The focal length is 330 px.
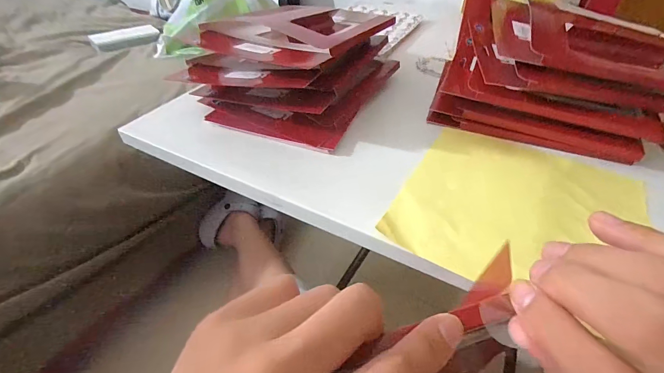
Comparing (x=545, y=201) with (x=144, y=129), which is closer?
(x=545, y=201)

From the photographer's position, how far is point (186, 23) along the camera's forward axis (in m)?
0.781

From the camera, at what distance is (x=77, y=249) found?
568 mm

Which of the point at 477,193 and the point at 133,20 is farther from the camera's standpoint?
the point at 133,20

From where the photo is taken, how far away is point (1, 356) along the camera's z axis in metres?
0.475

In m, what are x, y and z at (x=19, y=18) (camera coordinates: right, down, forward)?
(-0.954, -0.516, 1.027)

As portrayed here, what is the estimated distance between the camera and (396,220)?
0.299m

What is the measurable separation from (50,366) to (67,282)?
133 mm

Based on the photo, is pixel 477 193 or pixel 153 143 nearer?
pixel 477 193

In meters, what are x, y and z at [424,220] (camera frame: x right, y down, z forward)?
(0.086, 0.031, 0.301)

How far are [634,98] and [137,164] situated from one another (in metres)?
0.770

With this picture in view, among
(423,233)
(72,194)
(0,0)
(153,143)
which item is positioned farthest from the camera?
(0,0)

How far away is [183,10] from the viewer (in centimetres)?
78.3

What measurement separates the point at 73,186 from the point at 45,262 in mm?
122

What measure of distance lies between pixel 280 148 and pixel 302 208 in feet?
0.290

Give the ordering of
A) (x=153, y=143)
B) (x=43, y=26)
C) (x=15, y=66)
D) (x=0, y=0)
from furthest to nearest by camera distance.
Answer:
(x=0, y=0) > (x=43, y=26) > (x=15, y=66) > (x=153, y=143)

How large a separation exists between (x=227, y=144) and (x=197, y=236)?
0.469m

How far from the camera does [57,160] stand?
0.540 m

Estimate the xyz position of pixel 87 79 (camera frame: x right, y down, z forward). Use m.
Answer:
(-0.534, -0.234, 0.734)

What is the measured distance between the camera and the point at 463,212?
0.308 metres

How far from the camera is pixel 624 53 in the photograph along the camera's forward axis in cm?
38.4

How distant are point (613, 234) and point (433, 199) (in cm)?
19.6

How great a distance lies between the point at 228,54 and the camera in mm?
433
